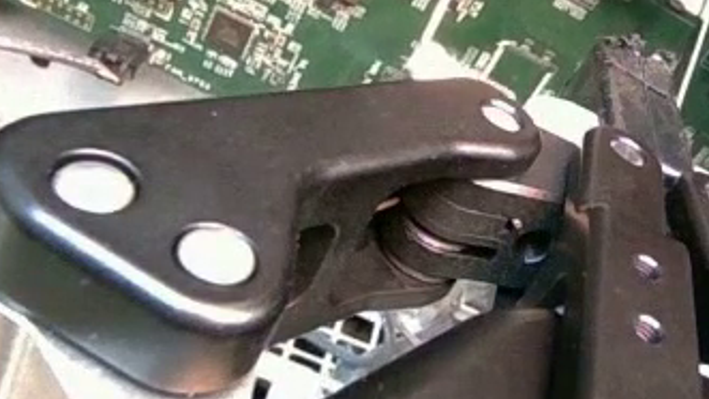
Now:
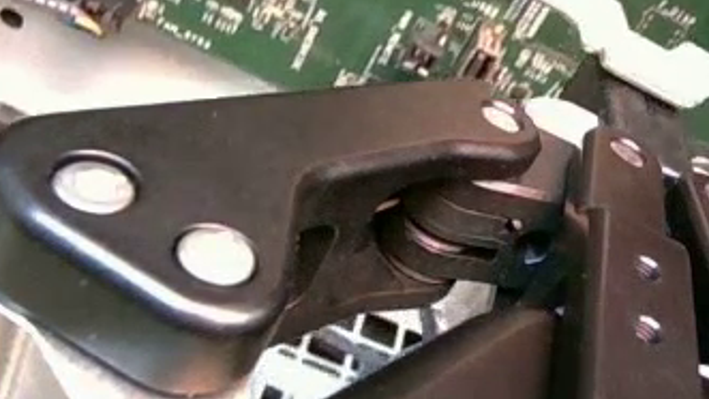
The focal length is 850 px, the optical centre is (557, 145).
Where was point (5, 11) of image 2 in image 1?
[36, 57]
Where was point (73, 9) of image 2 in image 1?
[96, 63]
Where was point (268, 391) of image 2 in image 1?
[259, 386]
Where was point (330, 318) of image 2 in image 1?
on the gripper
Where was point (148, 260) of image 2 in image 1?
on the gripper
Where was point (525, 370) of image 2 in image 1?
on the gripper
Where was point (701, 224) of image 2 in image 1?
on the gripper
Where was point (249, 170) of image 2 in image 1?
on the gripper
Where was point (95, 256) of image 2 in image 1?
on the gripper
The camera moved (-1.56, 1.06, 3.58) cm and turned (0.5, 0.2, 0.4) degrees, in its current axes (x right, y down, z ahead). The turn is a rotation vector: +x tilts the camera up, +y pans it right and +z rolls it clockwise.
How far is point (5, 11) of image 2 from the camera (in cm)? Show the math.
In image 1: (36, 57)
Lens distortion: too large to triangulate
Estimated depth: about 21.8 cm
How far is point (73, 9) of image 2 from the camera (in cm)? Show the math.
In image 1: (96, 63)
Lens distortion: small
Without the rotation = (96, 63) rotated by (-0.5, -0.2, -0.4) degrees = (92, 74)
Parallax in y = 74 - 9 = 65 px
Pixels from centre = 74 - 145 = -71 px
Depth = (focal length * move down - pixels from centre * move ahead) / parallax = (850 * 1.06 - (-71) * 3.58) / 65 = (901 - (-254.18)) / 65 = 1155.18 / 65 = 17.8 cm
